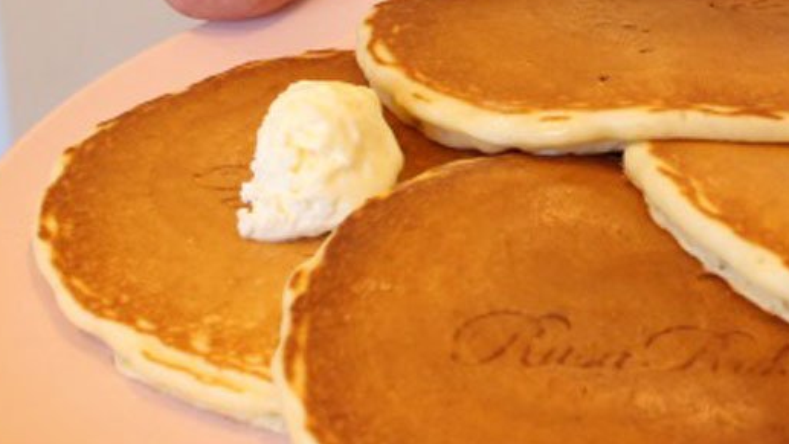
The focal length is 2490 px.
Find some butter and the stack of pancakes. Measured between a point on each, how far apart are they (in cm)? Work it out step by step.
Butter: pixel (316, 160), depth: about 50.7 cm
Stack of pancakes: pixel (623, 316), depth: about 47.5 cm
Gap across the image: about 7.0 cm
Depth gap = 50.7 - 47.5 = 3.2 cm
Straight-line distance = sqrt(gap across the image^2 + depth gap^2) = sqrt(7.0^2 + 3.2^2) = 7.7 cm
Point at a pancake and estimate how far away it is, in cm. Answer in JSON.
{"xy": [585, 392], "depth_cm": 45.8}
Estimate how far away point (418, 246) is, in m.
0.492
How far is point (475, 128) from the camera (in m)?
0.518
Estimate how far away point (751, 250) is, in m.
0.480
